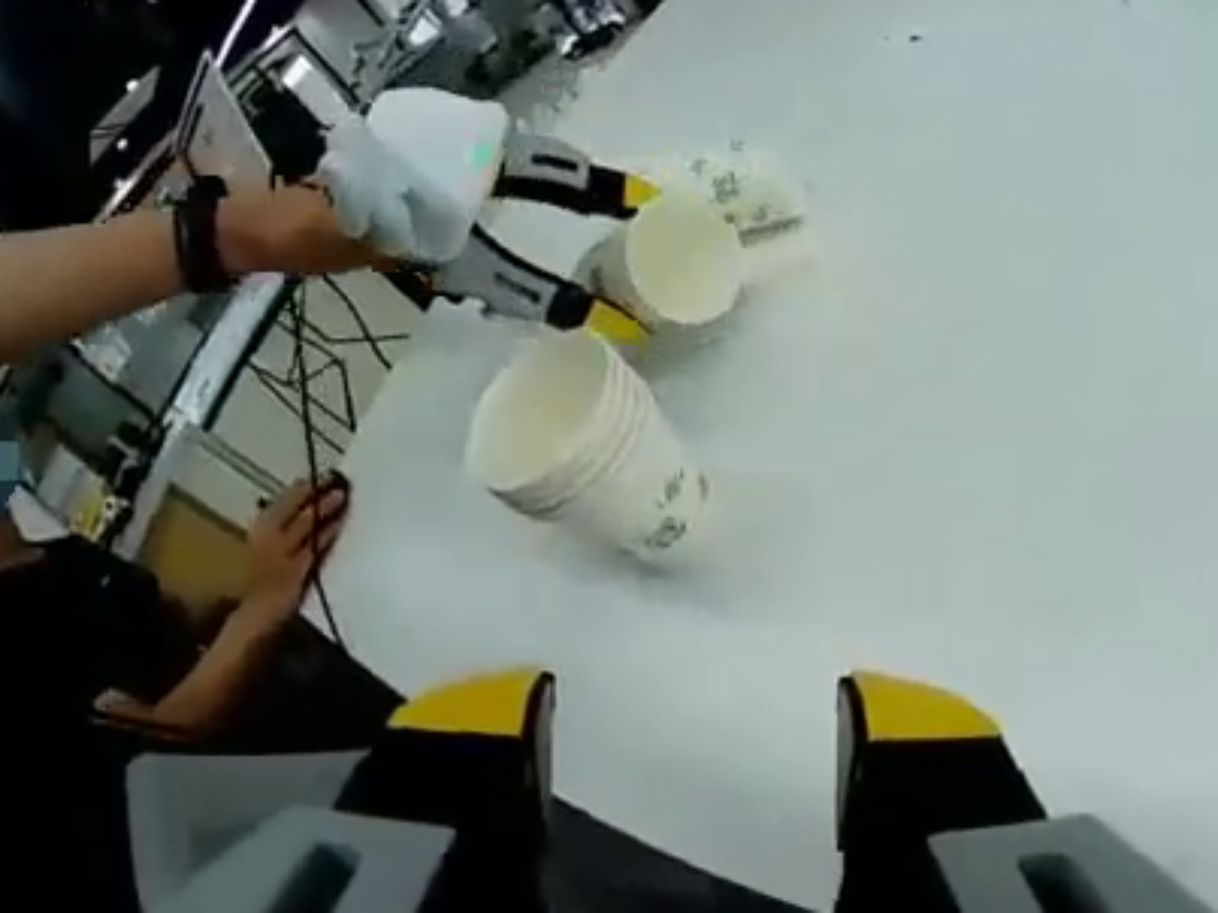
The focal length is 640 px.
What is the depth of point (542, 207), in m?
0.67
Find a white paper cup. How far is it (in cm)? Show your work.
Position in the image: (669, 267)
Endpoints: (632, 219), (717, 318)
Size in the image = sqrt((717 - 632)^2 + (318 - 219)^2) = 130 px
True size ≈ 7.2 cm
Depth = focal length * true size / size in the image = 640 * 7.2 / 130 = 35.4 cm
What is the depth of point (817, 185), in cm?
42.2
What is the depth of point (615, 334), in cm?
36.3
